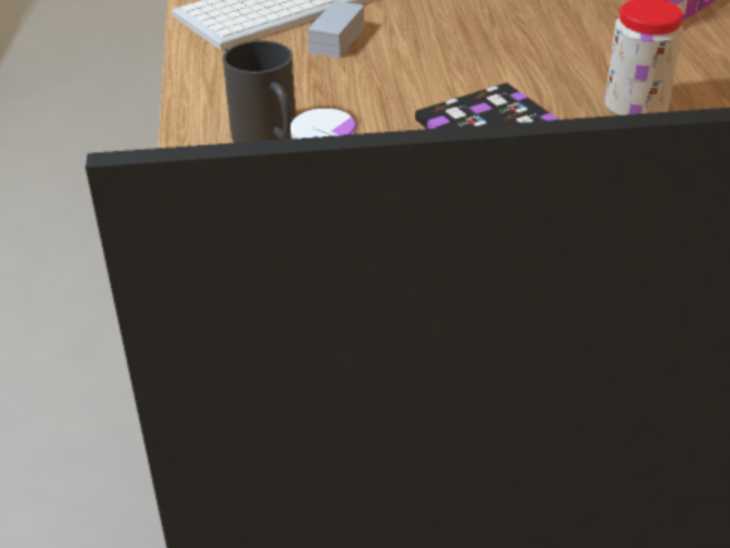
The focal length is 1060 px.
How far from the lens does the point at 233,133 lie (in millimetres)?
1225

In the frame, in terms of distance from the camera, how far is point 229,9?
58.00 inches

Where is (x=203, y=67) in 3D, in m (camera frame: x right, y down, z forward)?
(-0.208, -0.266, 1.377)

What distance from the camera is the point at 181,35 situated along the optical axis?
1452 millimetres

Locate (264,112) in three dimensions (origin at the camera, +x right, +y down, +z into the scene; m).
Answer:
(-0.112, -0.180, 1.188)

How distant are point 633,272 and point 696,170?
0.356 ft

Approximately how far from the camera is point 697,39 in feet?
4.67

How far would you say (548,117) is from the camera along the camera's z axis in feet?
4.08

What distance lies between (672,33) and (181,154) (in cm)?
65.2

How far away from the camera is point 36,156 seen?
2.47 m

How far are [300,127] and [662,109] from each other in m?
0.48

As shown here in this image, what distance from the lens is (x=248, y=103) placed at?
3.877 ft

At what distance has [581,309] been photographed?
3.072 ft

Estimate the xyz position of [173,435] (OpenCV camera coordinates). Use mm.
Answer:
(-174, 147, 973)

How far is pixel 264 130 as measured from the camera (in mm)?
1202
